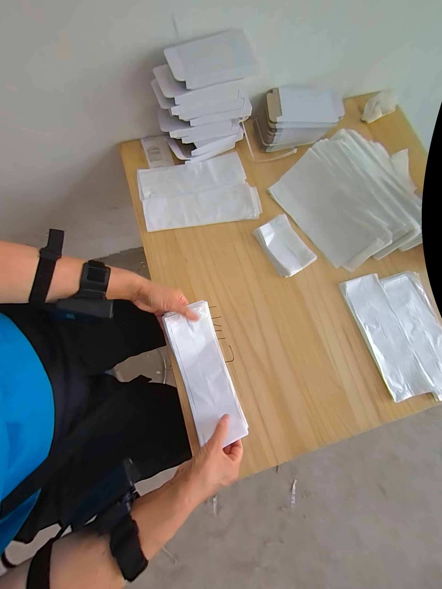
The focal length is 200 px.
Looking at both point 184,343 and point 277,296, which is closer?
point 184,343

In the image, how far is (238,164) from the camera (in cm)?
48.7

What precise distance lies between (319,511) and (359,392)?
27.36 inches

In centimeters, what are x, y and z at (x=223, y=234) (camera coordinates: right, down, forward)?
(0.6, -13.8, 46.5)

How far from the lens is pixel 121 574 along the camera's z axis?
0.681 feet

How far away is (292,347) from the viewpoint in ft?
1.34

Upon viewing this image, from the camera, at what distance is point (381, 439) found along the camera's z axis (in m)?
0.83

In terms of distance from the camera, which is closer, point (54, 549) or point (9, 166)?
point (54, 549)

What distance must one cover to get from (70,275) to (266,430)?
413 millimetres

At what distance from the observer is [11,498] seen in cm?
26.2

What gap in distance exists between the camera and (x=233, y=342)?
0.41m

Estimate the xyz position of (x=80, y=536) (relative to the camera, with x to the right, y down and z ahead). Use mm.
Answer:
(-153, 263, 221)

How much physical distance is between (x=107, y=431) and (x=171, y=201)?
478 mm

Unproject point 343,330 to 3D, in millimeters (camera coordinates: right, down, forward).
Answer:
(252, 75, 420)

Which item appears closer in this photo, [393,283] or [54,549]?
[54,549]

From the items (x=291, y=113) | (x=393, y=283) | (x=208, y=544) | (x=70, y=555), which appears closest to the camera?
(x=70, y=555)

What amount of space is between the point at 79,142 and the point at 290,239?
21.57 inches

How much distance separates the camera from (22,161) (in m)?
0.47

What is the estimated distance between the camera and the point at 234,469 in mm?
303

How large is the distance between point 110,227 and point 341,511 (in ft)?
4.45

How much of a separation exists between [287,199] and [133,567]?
2.034 ft

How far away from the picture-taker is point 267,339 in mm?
414

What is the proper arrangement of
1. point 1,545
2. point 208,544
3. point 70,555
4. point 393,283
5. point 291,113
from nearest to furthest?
point 70,555, point 1,545, point 393,283, point 291,113, point 208,544
